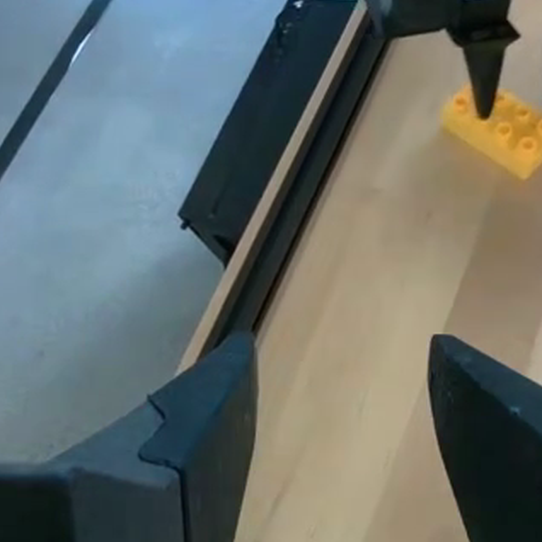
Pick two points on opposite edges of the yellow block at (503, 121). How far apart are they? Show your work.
Real span ≈ 3.7 cm
Edges: (484, 152), (518, 99)
Span in pixels = √((518 - 484)² + (152 - 99)²) = 63 px
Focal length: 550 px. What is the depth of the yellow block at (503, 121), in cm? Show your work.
Distance = focal length · real span / span in pixels = 550 · 3.7 / 63 = 32.3 cm
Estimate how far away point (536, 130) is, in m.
0.328
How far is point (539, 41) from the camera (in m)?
0.371
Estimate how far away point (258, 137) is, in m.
0.823
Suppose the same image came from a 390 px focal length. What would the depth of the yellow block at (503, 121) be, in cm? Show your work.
Distance = focal length · real span / span in pixels = 390 · 3.7 / 63 = 22.9 cm
